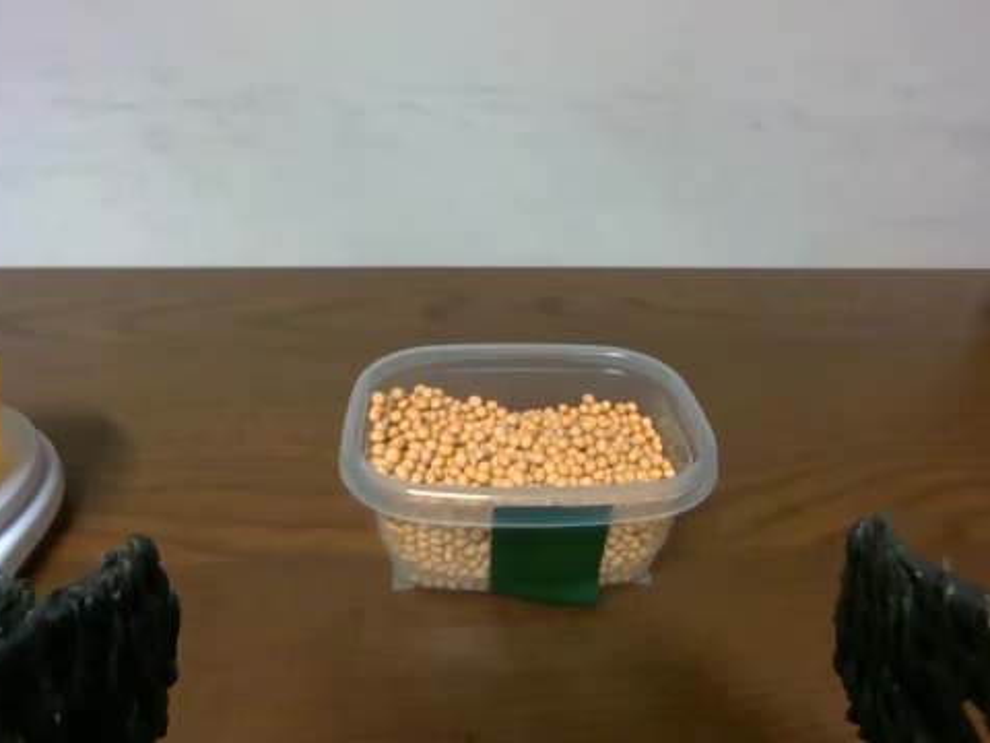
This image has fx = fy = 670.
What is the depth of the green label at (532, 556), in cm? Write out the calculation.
Actual span ≈ 4.4 cm
Endpoints: (491, 556), (601, 556)
Apparent span = 601 − 491 = 110 px
Depth = focal length × actual span / apparent span = 670 × 4.4 / 110 = 26.8 cm
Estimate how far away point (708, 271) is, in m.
0.638
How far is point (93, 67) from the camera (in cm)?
51.4
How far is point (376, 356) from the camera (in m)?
0.480
